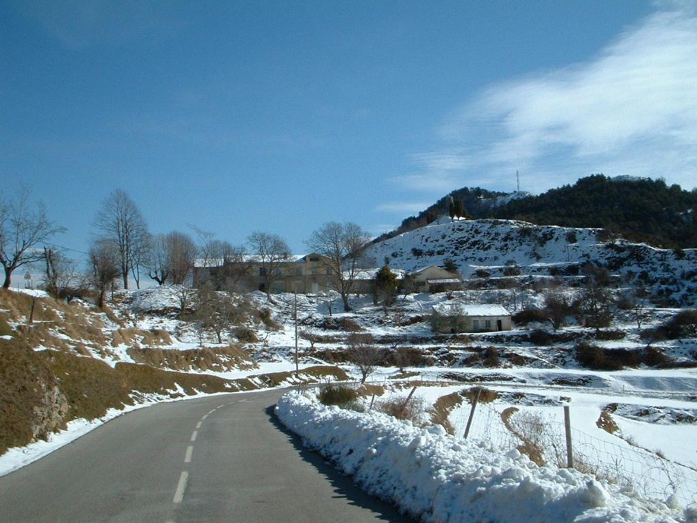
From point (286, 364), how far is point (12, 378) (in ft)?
143

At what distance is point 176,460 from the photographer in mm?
11195

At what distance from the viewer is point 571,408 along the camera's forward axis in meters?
36.1

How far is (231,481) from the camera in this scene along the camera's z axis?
912cm

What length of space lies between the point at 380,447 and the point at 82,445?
7.85 meters

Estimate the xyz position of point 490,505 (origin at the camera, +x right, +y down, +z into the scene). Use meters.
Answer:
(1.49, 2.57, 6.12)

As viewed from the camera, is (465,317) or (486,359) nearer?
(486,359)

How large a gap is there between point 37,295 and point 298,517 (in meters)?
43.4

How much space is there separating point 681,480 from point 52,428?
17334mm

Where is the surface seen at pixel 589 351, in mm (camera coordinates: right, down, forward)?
(23523, 8750, 56844)

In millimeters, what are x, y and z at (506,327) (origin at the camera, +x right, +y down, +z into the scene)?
(19325, 8139, 71312)

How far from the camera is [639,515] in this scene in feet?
16.3

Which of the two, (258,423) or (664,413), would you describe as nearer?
(258,423)

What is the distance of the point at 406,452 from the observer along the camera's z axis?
8.60m

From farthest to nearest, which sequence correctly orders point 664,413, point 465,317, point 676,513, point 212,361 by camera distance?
point 465,317, point 212,361, point 664,413, point 676,513

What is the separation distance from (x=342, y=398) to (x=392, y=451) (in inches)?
498

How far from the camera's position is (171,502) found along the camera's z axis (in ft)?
25.4

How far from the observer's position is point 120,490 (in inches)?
334

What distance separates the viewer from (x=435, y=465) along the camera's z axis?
7.68 metres

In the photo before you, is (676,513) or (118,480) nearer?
(676,513)

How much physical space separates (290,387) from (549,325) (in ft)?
126

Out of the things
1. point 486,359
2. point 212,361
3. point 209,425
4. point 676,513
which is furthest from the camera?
point 486,359

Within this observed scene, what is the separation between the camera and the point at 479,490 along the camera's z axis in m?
6.45
